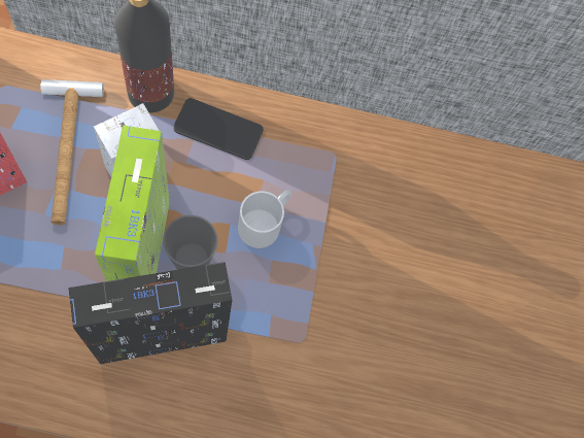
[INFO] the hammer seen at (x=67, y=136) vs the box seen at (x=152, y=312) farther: the hammer
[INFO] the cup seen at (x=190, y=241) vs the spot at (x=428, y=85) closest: the cup seen at (x=190, y=241)
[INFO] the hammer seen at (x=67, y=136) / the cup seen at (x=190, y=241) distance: 0.29m
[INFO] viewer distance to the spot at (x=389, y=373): 1.35m
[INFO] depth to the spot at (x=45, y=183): 1.40m
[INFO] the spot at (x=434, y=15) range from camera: 1.52m
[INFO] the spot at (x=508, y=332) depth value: 1.40m
